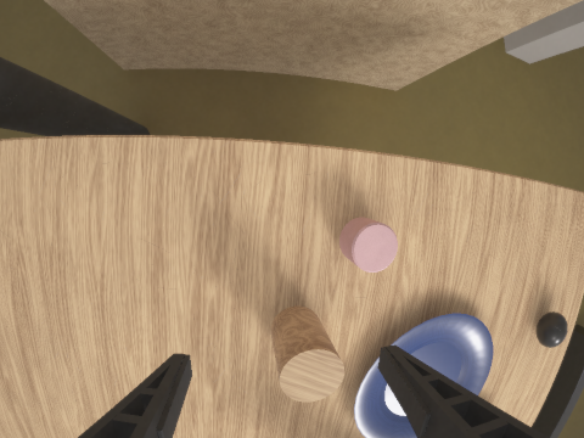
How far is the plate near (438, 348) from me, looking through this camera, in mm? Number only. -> 278
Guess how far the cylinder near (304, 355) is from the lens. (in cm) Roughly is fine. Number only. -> 18
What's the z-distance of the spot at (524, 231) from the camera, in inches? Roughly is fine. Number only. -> 11
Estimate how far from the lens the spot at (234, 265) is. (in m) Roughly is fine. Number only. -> 0.24
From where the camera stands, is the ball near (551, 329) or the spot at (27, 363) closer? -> spot at (27, 363)
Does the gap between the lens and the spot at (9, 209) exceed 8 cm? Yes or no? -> yes
